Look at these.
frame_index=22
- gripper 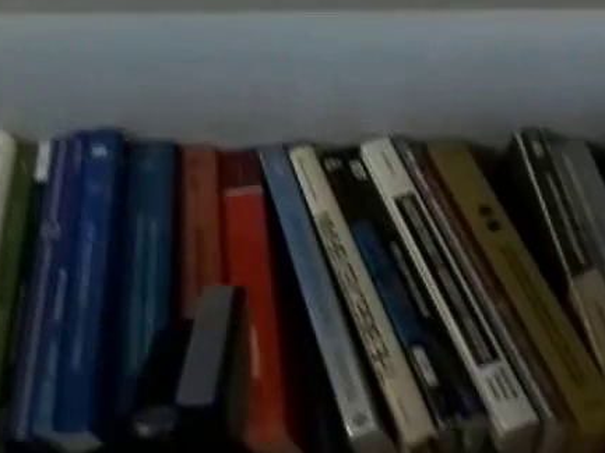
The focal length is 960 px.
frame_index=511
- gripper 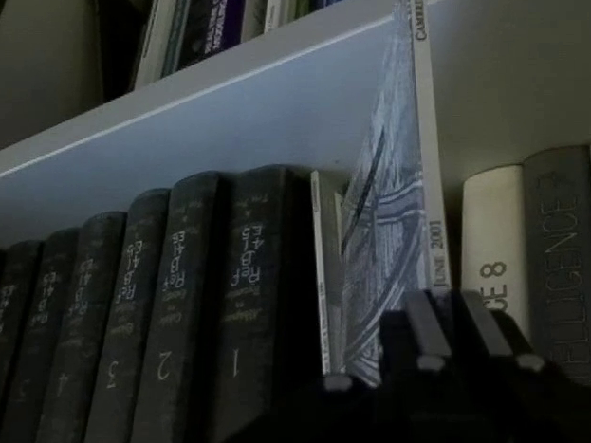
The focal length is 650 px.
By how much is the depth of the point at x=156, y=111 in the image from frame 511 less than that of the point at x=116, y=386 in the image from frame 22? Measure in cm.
23.3 cm
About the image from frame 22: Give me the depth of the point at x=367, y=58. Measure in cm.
62.3 cm
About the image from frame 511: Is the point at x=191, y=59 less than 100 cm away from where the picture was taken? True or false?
true
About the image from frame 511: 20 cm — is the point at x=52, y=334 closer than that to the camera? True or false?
false
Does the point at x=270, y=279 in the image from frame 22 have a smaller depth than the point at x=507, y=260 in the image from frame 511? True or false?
false
